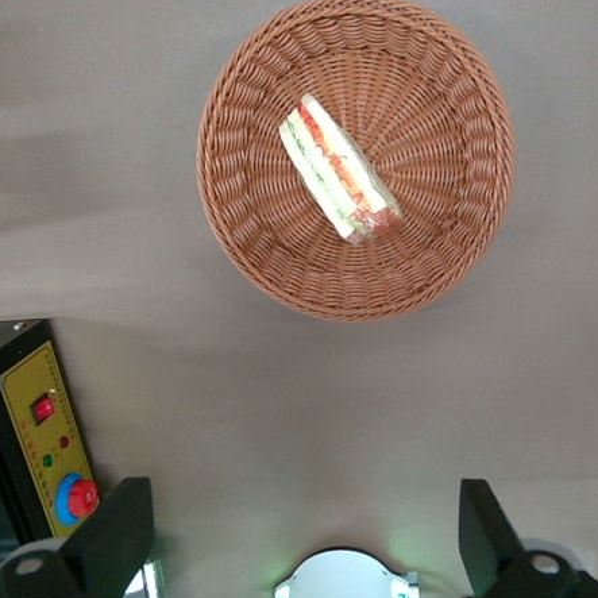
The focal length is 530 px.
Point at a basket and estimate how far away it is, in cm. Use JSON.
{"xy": [238, 219], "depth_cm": 52.3}
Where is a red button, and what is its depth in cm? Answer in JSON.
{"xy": [43, 408], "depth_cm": 57.4}
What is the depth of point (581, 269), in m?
0.572
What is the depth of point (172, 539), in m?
0.712
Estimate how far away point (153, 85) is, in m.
0.510
